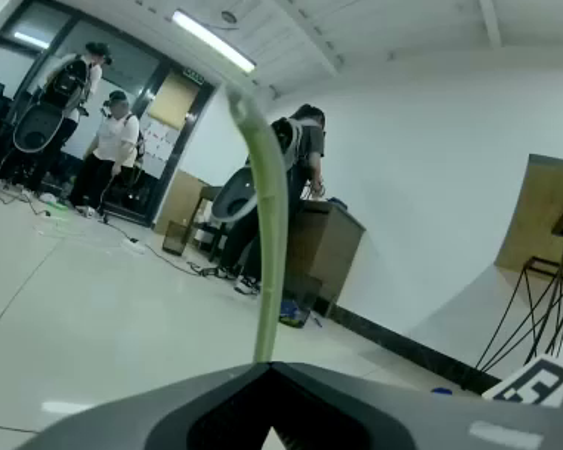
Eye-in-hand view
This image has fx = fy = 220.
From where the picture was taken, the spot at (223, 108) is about 3.5 meters away.
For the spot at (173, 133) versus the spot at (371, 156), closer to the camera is the spot at (371, 156).
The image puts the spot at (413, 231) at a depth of 1.4 meters.
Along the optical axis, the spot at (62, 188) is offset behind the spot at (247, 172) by 0.9 meters.
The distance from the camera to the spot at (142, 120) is 2.9 meters.
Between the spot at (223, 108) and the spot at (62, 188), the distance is 2.7 meters.
